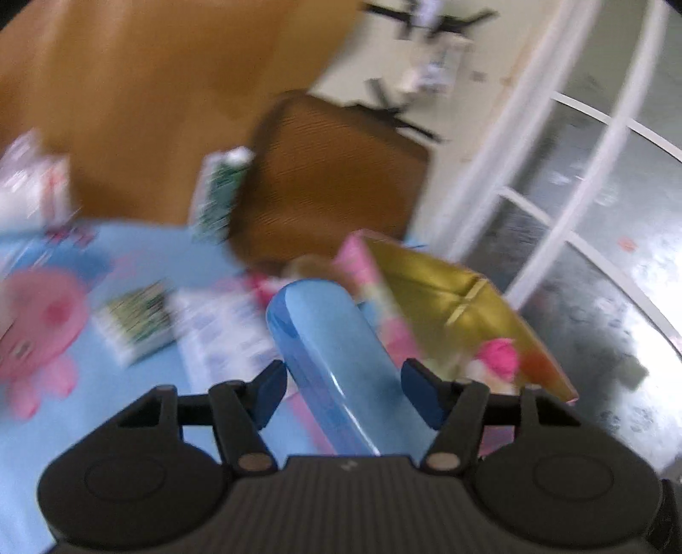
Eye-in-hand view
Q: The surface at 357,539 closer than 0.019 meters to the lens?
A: no
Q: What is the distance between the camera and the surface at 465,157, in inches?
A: Along the camera's viewing axis, the surface at 465,157 is 25.4 inches out.
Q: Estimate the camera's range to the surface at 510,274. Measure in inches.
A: The surface at 510,274 is at a depth of 24.6 inches.
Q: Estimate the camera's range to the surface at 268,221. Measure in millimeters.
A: The depth of the surface at 268,221 is 496 millimeters.
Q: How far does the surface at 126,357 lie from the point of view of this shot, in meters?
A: From the viewpoint of this photo, the surface at 126,357 is 0.196 meters away.
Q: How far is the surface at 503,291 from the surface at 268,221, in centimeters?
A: Taking depth into account, the surface at 503,291 and the surface at 268,221 are 50.0 centimeters apart.
